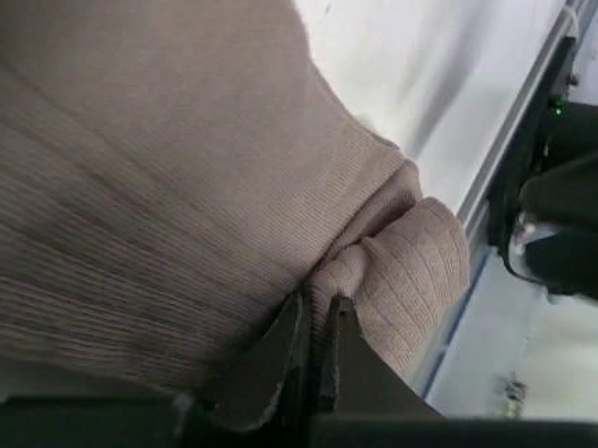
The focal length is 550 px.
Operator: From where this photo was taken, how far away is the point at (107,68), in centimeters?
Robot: Its depth is about 8.7 centimeters.
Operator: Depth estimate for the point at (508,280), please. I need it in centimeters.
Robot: I'd say 48.4 centimeters.
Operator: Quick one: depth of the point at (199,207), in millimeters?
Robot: Roughly 110 millimeters.
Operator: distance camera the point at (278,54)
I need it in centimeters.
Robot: Around 11.9 centimeters.
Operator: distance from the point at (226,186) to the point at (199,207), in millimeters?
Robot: Around 8 millimeters, point to point.
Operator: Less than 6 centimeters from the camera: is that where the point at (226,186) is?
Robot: no
